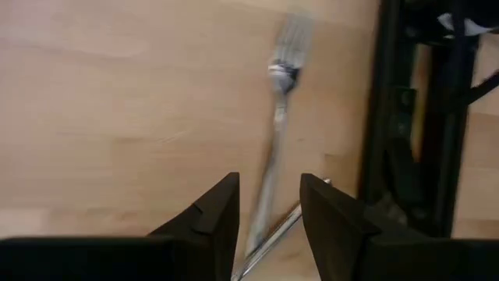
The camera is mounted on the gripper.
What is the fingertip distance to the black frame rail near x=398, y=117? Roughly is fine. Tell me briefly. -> 0.14 metres, roughly.
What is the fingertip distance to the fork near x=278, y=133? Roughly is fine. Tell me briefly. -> 0.08 metres, roughly.
